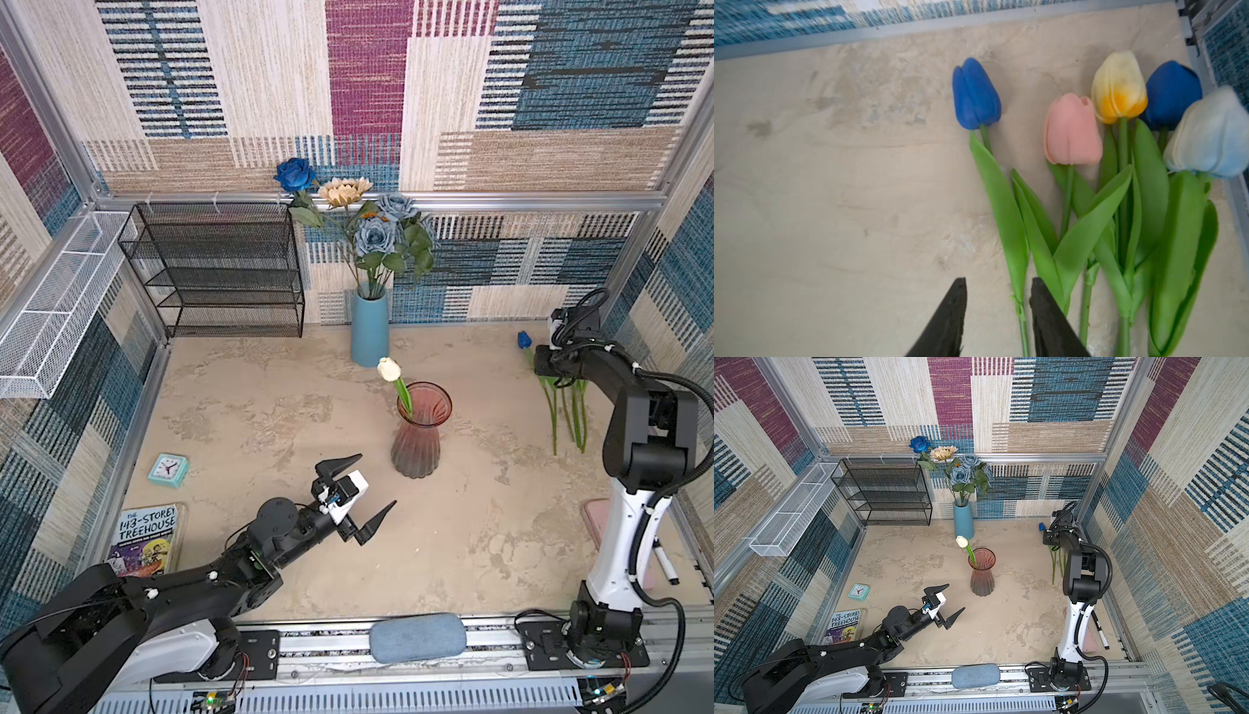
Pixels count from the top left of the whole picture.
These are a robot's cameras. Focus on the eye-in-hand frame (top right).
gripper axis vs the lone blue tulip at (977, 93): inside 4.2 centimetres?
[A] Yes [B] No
[B]
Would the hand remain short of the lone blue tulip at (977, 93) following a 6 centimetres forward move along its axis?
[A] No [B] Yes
[B]
